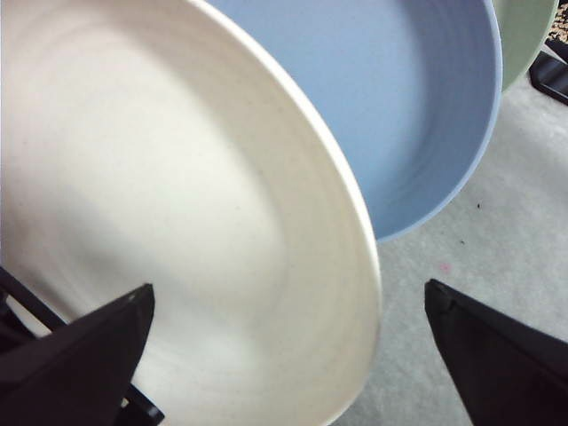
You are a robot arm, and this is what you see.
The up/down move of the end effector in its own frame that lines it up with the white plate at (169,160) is 34 mm up.
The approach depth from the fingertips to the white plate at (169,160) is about 47 mm.
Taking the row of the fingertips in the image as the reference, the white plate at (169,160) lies above it.
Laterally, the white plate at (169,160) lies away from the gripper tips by 50 mm left.
